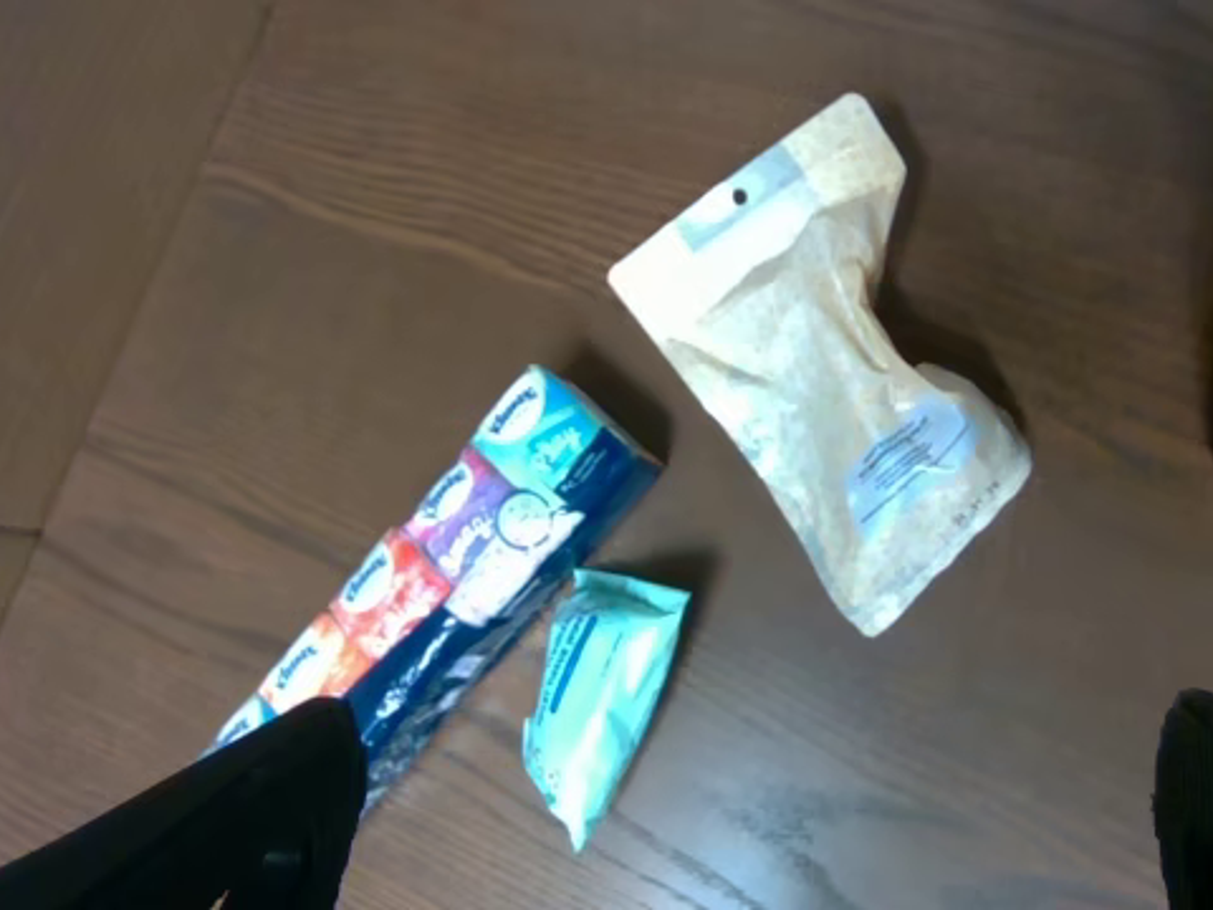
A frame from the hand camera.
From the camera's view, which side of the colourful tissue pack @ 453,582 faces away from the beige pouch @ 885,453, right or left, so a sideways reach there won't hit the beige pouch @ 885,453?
left
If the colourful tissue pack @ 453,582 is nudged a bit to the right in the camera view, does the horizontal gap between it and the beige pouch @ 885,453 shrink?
yes
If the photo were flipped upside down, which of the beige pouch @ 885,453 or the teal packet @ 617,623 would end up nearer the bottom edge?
the beige pouch
